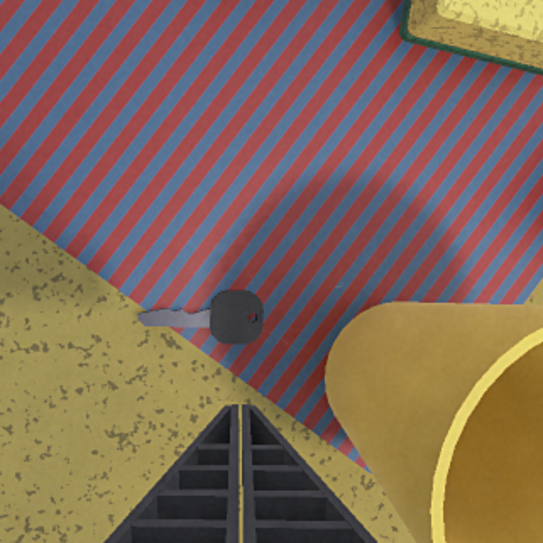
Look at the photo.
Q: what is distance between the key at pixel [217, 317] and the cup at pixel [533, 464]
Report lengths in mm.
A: 126
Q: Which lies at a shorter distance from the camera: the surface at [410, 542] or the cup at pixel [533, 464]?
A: cup at pixel [533, 464]
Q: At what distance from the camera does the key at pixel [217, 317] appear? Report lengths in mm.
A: 223
